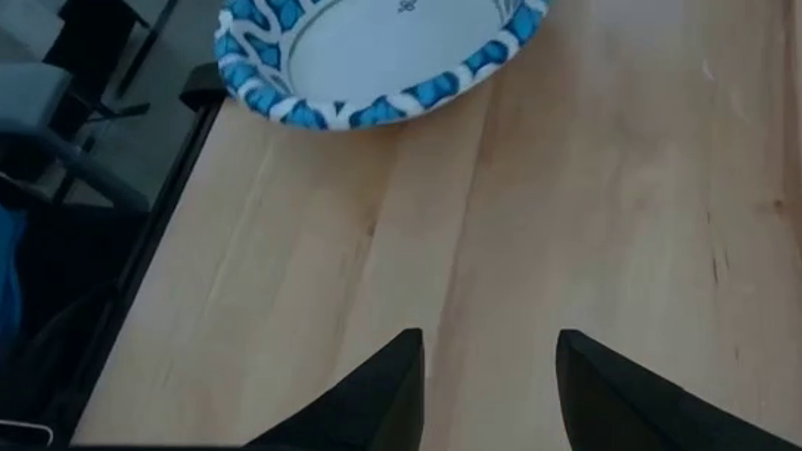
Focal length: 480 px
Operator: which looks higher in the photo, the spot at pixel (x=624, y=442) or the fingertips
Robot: The fingertips are higher in the photo.
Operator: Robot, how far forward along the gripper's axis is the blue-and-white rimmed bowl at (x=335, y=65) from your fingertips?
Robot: I'd say 21.5 cm.
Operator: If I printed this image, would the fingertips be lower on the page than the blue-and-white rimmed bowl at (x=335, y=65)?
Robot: Yes.
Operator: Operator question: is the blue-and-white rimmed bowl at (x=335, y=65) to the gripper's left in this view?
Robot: yes
